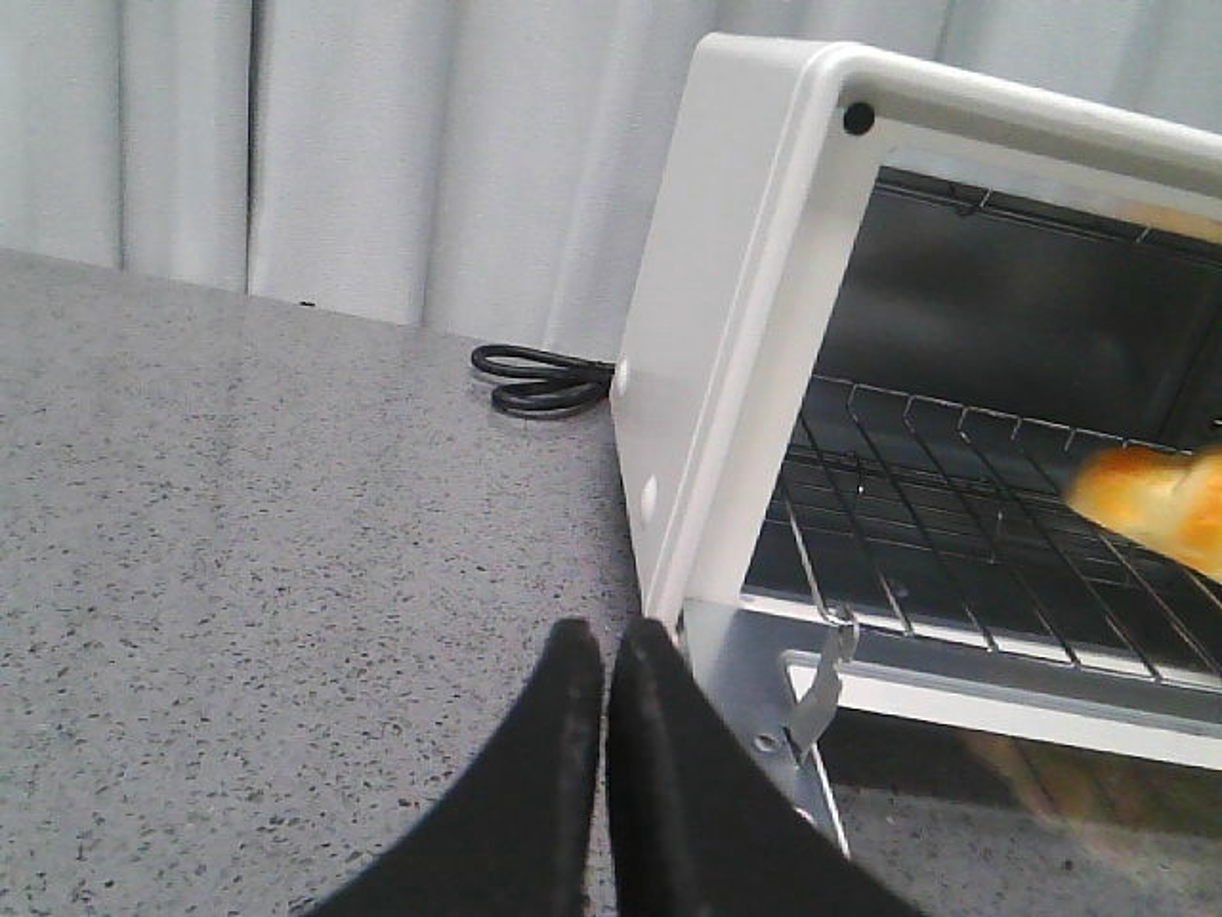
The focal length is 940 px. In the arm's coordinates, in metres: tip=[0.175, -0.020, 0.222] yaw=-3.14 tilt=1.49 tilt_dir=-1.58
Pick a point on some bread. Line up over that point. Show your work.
Bread: pixel (1156, 497)
Where the gripper would land: below the picture
Error right in the picture ≈ 0.181 m
Error up in the picture ≈ 0.169 m
Picture right, in the arm's axes = (cos(yaw), sin(yaw)) = (cos(-3.14), sin(-3.14)) = (-1.000, -0.002)
Picture up, in the arm's axes = (-sin(yaw), cos(yaw)) = (0.002, -1.000)
Move = error right * picture right + error up * picture up = 0.181 * (-1.000, -0.002) + 0.169 * (0.002, -1.000) = (-0.181, -0.169) m
Target = tip + move = (0.175, -0.020) + (-0.181, -0.169) = (-0.006, -0.189) m
Length of the move = sqrt((-0.181)^2 + (-0.169)^2) = 0.248 m
Lined up already (within 0.02 m)? 0.248 >= 0.02, so no
